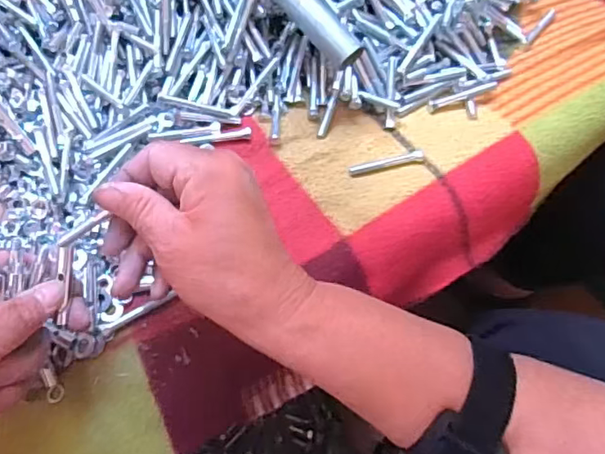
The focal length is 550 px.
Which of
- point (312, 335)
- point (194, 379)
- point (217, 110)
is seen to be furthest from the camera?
point (217, 110)

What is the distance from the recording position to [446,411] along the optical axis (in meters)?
0.28

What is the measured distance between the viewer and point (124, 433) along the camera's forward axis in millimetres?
344

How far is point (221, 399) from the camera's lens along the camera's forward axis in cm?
38.5

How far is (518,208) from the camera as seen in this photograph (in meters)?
0.48

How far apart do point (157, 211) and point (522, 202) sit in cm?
32.2

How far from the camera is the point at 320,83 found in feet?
1.52

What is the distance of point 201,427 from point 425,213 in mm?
225

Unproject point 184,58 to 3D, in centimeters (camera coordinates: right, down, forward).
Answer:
(-9.7, -13.9, 43.5)

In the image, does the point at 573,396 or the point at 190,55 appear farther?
the point at 190,55

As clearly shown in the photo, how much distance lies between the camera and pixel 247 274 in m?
0.26

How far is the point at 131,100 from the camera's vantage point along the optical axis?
40.0cm

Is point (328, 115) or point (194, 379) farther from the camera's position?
point (328, 115)

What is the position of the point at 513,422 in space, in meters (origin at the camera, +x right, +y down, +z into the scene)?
(0.094, 0.089, 0.277)

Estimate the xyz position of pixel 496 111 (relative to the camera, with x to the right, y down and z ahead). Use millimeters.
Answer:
(160, -99, 490)

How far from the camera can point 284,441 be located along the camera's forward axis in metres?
0.58

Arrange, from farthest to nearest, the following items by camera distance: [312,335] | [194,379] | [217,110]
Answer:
[217,110]
[194,379]
[312,335]

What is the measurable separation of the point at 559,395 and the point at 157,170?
223mm

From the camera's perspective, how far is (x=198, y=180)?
0.27 m

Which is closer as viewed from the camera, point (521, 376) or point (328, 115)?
point (521, 376)

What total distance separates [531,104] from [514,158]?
2.24 inches

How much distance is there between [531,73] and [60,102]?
0.40 meters

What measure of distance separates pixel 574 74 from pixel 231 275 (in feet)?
1.30
